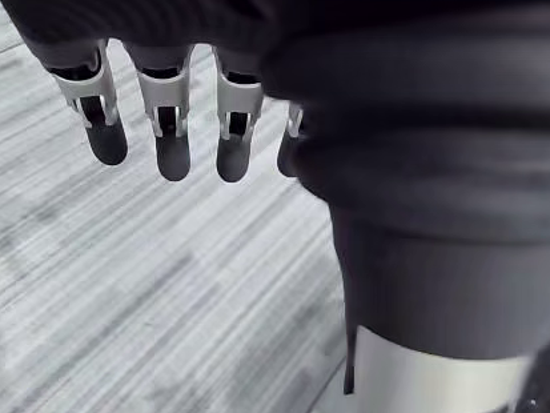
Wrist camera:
How far from the camera would you say the surface at column 81, row 299 is? [mm]
554 millimetres
Find the depth of the surface at column 103, row 88. [mm]
140 millimetres
What depth does the camera see the surface at column 184, row 308 at? [mm]
617 millimetres
Can you tell how far the surface at column 204, row 203 is from the camera? [mm]
695 millimetres
Tell me the distance between the camera and the surface at column 116, row 360. [mm]
548 millimetres
Which lies at a shorter distance from the camera: the surface at column 177, row 137 or the surface at column 530, row 219?
The surface at column 530, row 219
